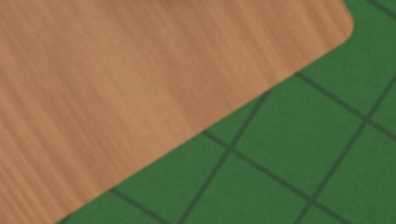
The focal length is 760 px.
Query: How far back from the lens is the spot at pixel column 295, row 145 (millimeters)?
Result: About 345 mm.
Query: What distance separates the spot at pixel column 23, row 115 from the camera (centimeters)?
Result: About 34.4 cm.
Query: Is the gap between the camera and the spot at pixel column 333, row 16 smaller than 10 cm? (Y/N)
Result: N.
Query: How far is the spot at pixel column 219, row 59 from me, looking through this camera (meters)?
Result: About 0.339 m.
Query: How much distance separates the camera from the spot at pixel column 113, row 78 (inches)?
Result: About 13.4 in.
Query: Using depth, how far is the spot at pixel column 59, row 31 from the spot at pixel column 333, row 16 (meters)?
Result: About 0.121 m.
